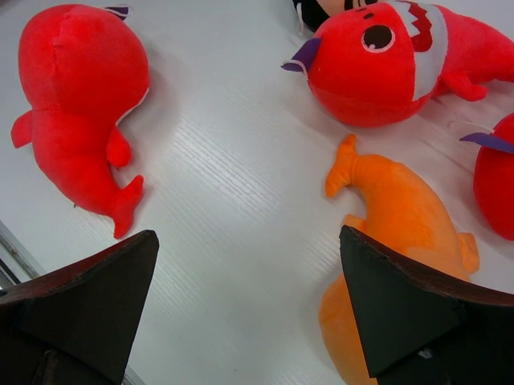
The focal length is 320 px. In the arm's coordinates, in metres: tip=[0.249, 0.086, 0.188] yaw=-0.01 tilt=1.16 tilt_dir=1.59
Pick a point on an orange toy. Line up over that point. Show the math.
Orange toy: at (407, 220)
Spot straight below the gripper: (267, 263)
Gap right in the picture ≈ 0.112 m
Gap up in the picture ≈ 0.025 m
Picture right, in the arm's axes = (cos(yaw), sin(yaw)) = (cos(-0.01), sin(-0.01)) = (1.000, -0.010)
Picture up, in the arm's axes = (-sin(yaw), cos(yaw)) = (0.010, 1.000)
Move = gap right × picture right + gap up × picture up = 0.112 × (1.000, -0.010) + 0.025 × (0.010, 1.000) = (0.112, 0.024) m
Target = tip + move = (0.249, 0.086) + (0.112, 0.024) = (0.361, 0.110) m
Length of the move = √(0.112² + 0.024²) = 0.115 m
Lined up already (within 0.02 m)? 0.115 ≥ 0.02, so no
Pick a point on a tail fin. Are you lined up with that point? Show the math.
Tail fin: at (129, 196)
Spot straight below the gripper: (267, 263)
Gap right in the picture ≈ -0.138 m
Gap up in the picture ≈ 0.067 m
Picture right, in the arm's axes = (cos(yaw), sin(yaw)) = (cos(-0.01), sin(-0.01)) = (1.000, -0.010)
Picture up, in the arm's axes = (-sin(yaw), cos(yaw)) = (0.010, 1.000)
Move = gap right × picture right + gap up × picture up = -0.138 × (1.000, -0.010) + 0.067 × (0.010, 1.000) = (-0.137, 0.068) m
Target = tip + move = (0.249, 0.086) + (-0.137, 0.068) = (0.112, 0.154) m
Length of the move = √((-0.137)² + 0.068²) = 0.153 m
Lined up (within 0.02 m)? 0.153 ≥ 0.02, so no
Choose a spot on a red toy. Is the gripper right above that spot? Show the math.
Red toy: at (84, 75)
Spot straight below the gripper: (267, 263)
Gap right in the picture ≈ -0.153 m
Gap up in the picture ≈ 0.157 m
Picture right, in the arm's axes = (cos(yaw), sin(yaw)) = (cos(-0.01), sin(-0.01)) = (1.000, -0.010)
Picture up, in the arm's axes = (-sin(yaw), cos(yaw)) = (0.010, 1.000)
Move = gap right × picture right + gap up × picture up = -0.153 × (1.000, -0.010) + 0.157 × (0.010, 1.000) = (-0.151, 0.159) m
Target = tip + move = (0.249, 0.086) + (-0.151, 0.159) = (0.098, 0.245) m
Length of the move = √((-0.151)² + 0.159²) = 0.219 m
Lined up (within 0.02 m)? 0.219 ≥ 0.02, so no
